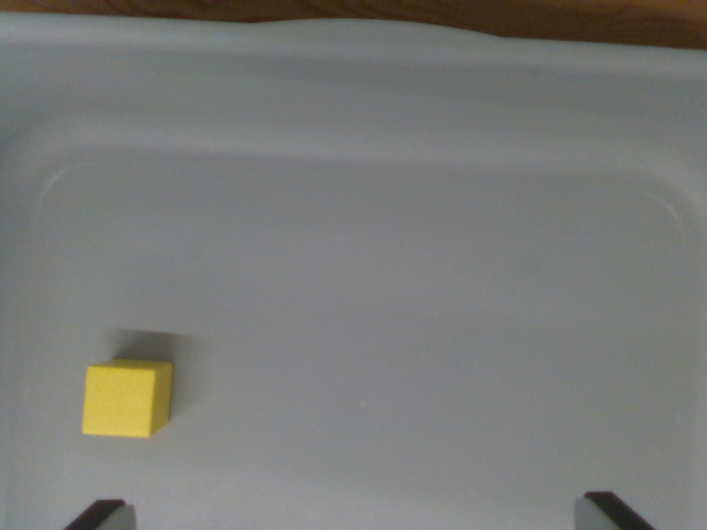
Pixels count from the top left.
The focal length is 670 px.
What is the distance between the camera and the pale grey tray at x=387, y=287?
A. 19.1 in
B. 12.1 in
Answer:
A
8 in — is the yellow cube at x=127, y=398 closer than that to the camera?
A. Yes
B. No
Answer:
B
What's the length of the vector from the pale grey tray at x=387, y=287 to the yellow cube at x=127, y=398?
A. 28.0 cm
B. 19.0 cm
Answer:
B
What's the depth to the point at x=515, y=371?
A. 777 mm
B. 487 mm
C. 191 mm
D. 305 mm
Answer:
B
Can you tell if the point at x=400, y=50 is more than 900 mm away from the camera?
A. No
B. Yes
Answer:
A
